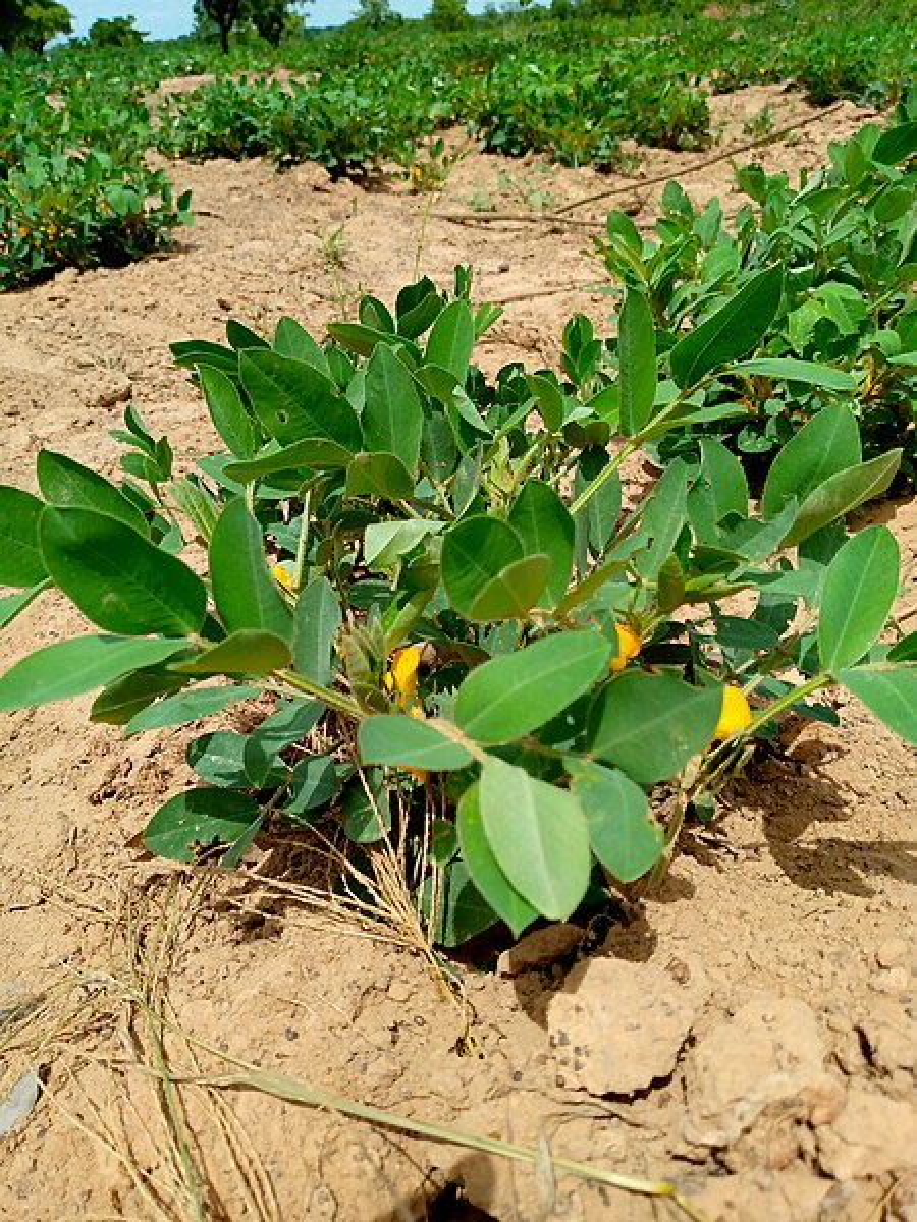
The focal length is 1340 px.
1. Would a 6.4 cm slot accommodate the green leaf at 119,575 widthwise? (Y/N)
Y
2. Tell me: the pebble at 541,950 or the green leaf at 119,575, which is nearer the camera?
The green leaf
3. Sanity check: how long is the green leaf at 119,575 really?
5.4 cm
4. How long is it, the pebble at 541,950?
3.1 cm
